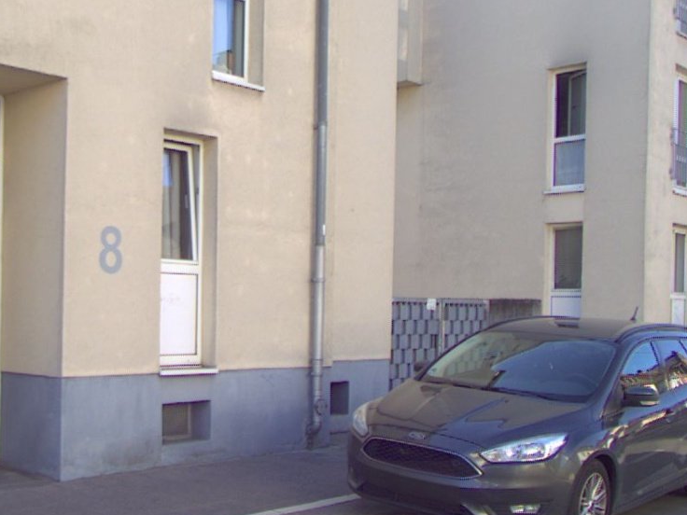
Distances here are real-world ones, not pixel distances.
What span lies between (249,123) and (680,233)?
37.8 ft

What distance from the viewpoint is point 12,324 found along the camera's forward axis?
26.0 ft

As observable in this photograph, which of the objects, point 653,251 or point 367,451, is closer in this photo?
point 367,451

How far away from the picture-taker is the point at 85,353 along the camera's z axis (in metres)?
7.59

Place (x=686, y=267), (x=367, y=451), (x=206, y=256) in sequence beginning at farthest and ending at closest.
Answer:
(x=686, y=267), (x=206, y=256), (x=367, y=451)

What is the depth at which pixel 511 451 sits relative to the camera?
6.41 metres

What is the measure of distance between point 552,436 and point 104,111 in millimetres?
4328

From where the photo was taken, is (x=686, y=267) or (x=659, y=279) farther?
(x=686, y=267)

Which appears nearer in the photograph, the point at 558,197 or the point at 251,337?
the point at 251,337

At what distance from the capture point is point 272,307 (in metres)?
9.46

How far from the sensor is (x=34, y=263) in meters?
7.73

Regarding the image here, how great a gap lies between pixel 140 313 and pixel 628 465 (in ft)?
13.2

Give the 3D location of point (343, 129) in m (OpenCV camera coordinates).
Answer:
(-0.04, -1.47, 11.43)

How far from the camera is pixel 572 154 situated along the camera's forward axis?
18.1 meters

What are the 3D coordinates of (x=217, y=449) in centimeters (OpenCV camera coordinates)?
(-121, 177, 877)

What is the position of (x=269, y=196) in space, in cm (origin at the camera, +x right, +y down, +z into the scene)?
(-77, -59, 946)

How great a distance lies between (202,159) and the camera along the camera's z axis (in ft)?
29.7

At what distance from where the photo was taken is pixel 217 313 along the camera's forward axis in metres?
8.88

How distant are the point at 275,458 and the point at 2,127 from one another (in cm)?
394

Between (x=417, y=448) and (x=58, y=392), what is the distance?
9.71 feet

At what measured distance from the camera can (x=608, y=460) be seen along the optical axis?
670 cm

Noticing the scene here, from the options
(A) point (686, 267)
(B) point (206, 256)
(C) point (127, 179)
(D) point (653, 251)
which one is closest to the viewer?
(C) point (127, 179)

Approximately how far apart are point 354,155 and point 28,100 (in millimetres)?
4650
